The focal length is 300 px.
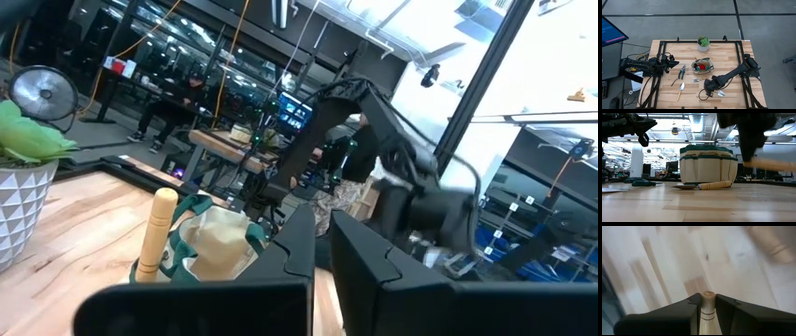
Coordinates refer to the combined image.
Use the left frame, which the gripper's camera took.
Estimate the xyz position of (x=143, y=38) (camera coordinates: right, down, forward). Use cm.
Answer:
(-205.3, -173.8, 390.9)

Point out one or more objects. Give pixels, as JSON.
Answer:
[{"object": "wooden handle", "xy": [160, 232]}]

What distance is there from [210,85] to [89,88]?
1.541 metres

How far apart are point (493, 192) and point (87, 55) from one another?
221.13 inches

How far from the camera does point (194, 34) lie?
4.025 m

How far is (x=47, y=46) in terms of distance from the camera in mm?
3765

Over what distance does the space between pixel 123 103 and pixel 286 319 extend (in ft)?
15.619

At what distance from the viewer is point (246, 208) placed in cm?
74.3

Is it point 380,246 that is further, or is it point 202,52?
point 202,52

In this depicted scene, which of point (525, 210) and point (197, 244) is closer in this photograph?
point (197, 244)

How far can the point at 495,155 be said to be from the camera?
3.836m

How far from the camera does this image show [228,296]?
35mm

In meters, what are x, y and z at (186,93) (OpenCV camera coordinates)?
(-1.496, -1.023, 3.940)

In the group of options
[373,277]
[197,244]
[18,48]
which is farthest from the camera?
[18,48]

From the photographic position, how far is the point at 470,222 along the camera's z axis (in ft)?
1.252

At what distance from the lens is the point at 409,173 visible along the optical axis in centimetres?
42.1

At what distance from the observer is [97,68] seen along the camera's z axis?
12.812 ft

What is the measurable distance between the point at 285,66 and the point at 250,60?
1.581 ft
